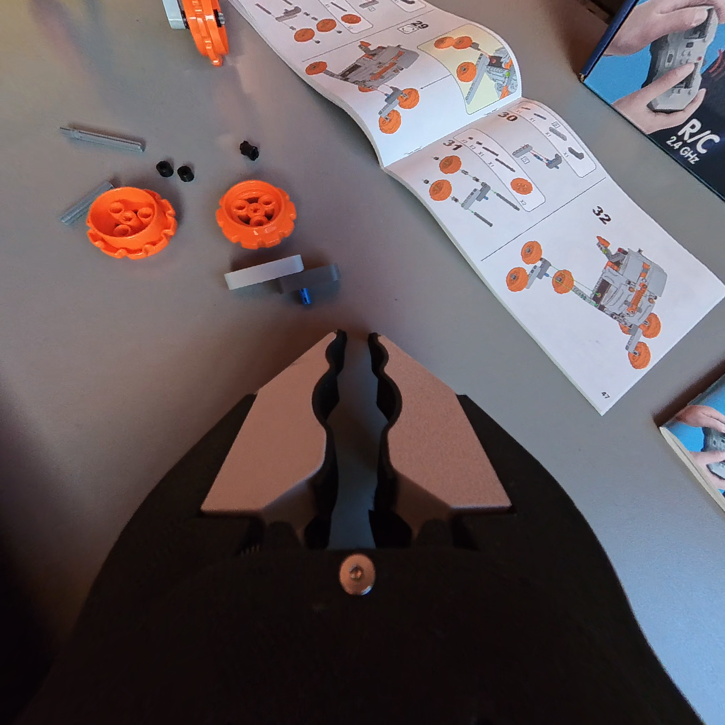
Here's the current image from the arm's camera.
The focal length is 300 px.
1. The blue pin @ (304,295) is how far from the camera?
6.0in
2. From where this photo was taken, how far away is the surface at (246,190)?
6.3in
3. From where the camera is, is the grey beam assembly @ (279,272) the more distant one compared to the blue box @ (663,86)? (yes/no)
no
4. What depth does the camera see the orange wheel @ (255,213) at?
6.2in
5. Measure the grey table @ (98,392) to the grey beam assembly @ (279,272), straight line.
3.9in
